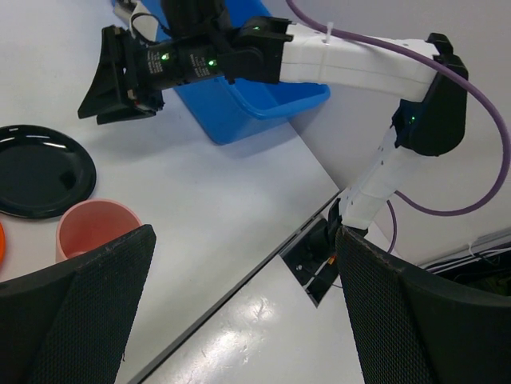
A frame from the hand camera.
Query: I'm trying to figure out where the pink cup is compared to the tips of the gripper fingers. Can you give me x, y, z in cm? The axes follow the camera: x forward, y left, z up.
Result: (22.0, 18.7, -1.7)
